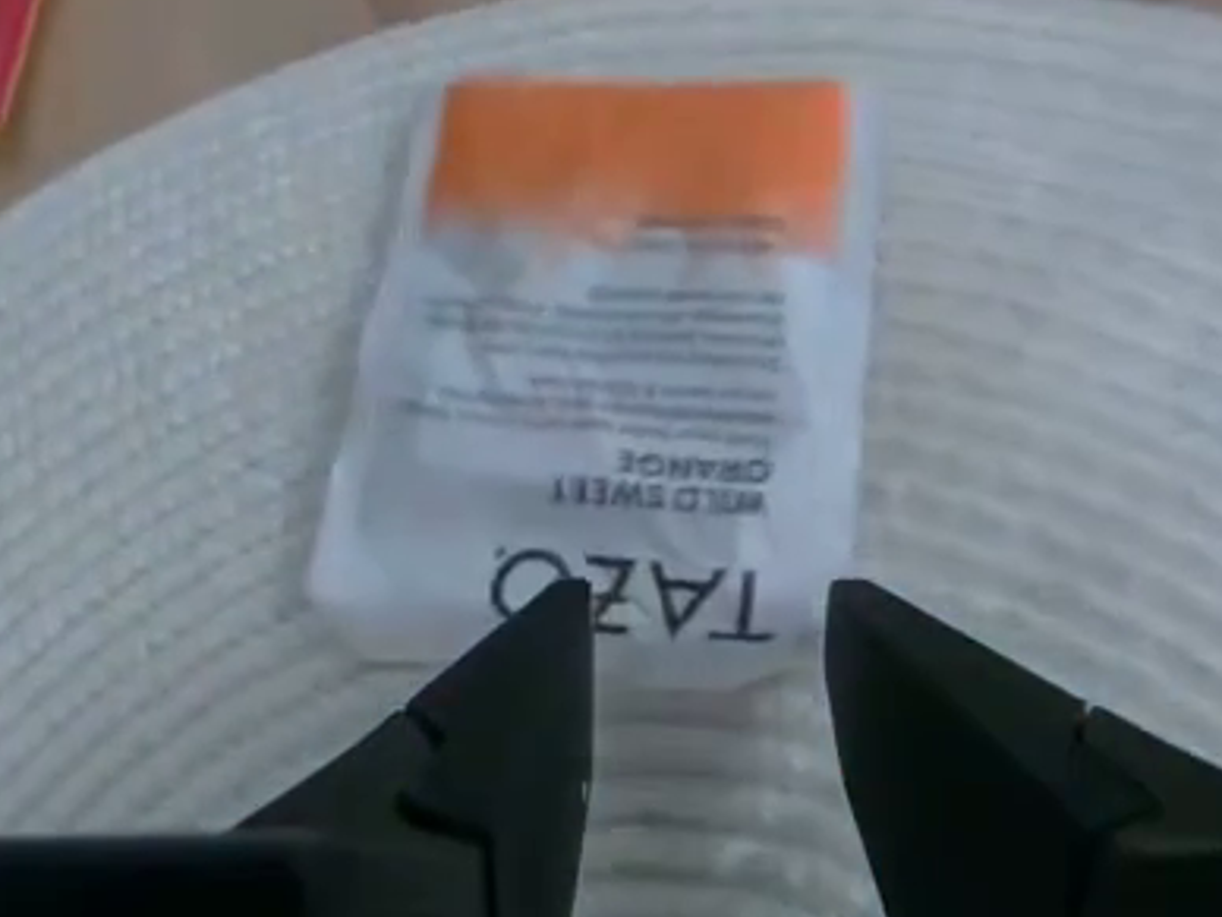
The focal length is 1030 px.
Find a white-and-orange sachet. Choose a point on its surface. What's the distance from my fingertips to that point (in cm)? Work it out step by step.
Where the fingertips would meet: at (730, 620), depth ~ 10.9 cm
White-and-orange sachet: at (612, 348), depth ~ 13.7 cm
Forward = object depth - fingertip depth = 13.7 - 10.9 = 2.8 cm
Right of the fingertips ~ -1.3 cm
Down from the fingertips ~ -3.2 cm
Distance = sqrt(forward**2 + right**2 + down**2) = sqrt(2.8**2 + (-1.3)**2 + (-3.2)**2) = 4.4 cm
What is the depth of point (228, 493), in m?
0.14
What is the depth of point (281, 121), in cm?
15.9
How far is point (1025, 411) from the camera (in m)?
0.13
